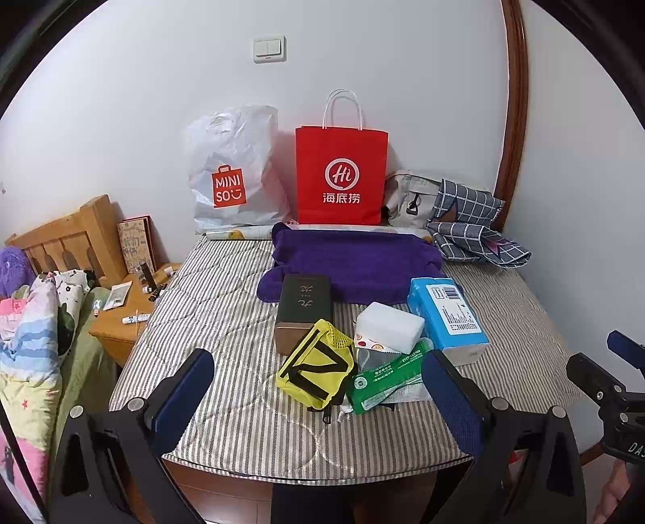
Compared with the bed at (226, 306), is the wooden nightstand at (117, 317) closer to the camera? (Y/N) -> N
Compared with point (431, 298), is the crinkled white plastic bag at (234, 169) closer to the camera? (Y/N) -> N
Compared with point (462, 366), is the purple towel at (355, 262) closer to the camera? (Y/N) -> N
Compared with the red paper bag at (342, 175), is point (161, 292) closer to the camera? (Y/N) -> N
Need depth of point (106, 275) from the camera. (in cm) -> 74.1 centimetres
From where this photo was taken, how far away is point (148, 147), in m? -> 0.581 metres
